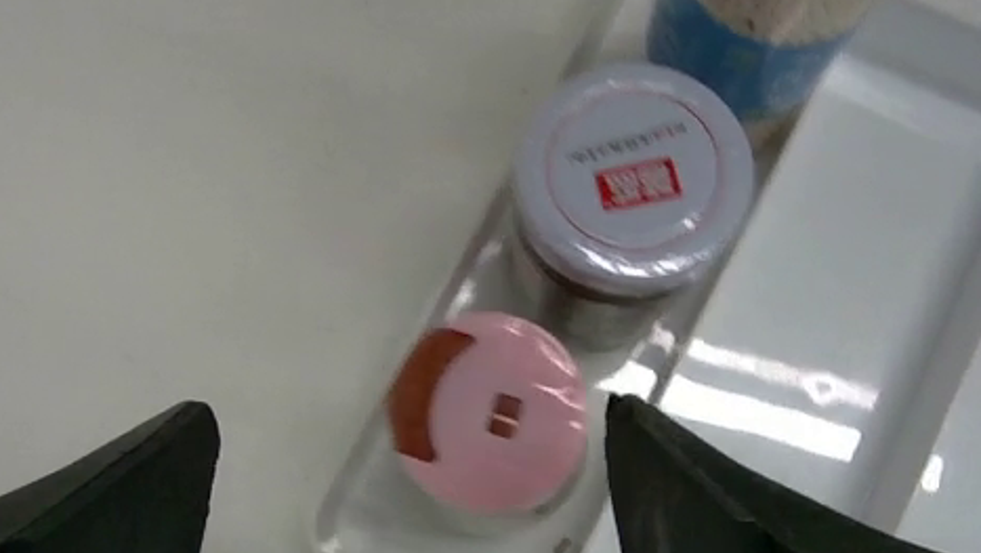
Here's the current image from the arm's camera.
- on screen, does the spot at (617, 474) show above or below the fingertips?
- The spot at (617, 474) appears below the fingertips in the camera image.
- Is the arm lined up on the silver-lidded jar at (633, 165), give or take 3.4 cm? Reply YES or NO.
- NO.
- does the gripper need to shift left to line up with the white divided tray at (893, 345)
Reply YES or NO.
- NO.
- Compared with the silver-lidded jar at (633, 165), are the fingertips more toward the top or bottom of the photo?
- The fingertips are nearer the bottom of the photo than the silver-lidded jar at (633, 165).
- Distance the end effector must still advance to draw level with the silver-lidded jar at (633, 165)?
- In the pointing direction, the distance still to close between the jaws and the silver-lidded jar at (633, 165) is 8.3 cm.
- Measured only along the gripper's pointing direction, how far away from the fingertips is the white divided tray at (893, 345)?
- The remaining forward travel before the fingers are even with the white divided tray at (893, 345) is 9.5 cm.
